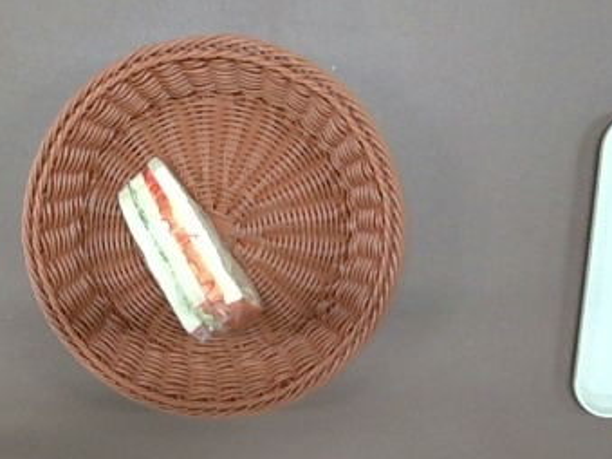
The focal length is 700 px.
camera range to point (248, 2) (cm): 57.6
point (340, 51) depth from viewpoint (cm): 58.7
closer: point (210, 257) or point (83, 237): point (210, 257)
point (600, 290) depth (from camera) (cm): 62.5
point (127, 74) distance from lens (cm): 51.7
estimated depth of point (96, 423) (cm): 60.0
